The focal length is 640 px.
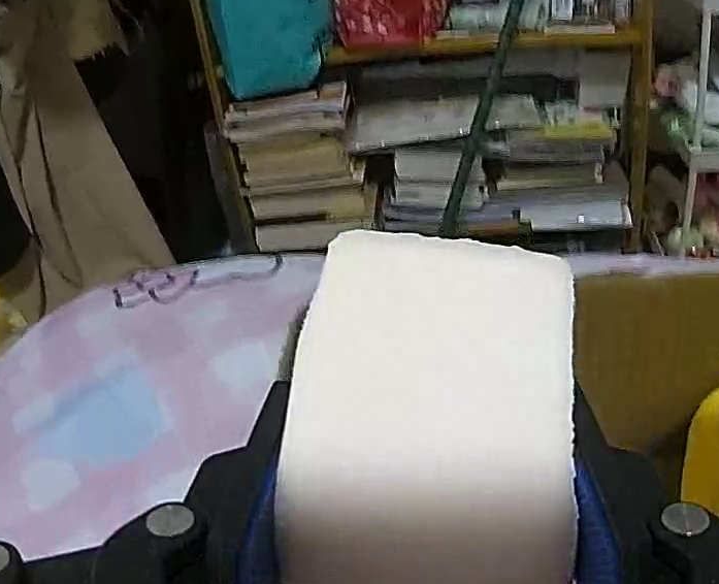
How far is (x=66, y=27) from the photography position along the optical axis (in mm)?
845

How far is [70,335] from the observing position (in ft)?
1.489

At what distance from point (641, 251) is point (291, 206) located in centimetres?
61.7

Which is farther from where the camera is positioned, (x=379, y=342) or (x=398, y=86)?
(x=398, y=86)

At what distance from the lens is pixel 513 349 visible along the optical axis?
0.106 m

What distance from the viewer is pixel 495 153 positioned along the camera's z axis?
3.304 feet

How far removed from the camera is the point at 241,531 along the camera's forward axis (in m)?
0.082

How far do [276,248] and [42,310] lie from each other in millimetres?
430

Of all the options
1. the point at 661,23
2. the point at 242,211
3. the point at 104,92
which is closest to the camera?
the point at 661,23

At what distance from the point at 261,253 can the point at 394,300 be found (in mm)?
1026

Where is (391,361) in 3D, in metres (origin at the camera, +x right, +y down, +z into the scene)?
(0.005, 0.012, 0.105)

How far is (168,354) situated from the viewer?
403mm

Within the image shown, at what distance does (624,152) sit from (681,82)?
0.649ft

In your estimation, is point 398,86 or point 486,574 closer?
point 486,574

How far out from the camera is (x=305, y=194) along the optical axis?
103.9cm

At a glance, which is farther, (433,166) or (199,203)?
(199,203)

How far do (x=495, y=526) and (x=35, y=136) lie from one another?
992 mm

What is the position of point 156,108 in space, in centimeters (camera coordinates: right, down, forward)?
(-36.2, -31.2, 104.7)

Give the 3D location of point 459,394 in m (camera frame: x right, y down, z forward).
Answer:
(0.016, 0.017, 0.100)

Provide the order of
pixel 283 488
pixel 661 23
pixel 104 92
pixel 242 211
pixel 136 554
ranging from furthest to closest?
pixel 242 211 → pixel 104 92 → pixel 661 23 → pixel 283 488 → pixel 136 554

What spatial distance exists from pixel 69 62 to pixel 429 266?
0.936 metres

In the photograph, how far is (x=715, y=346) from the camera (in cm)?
22.7

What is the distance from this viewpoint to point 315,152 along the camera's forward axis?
99.2 cm
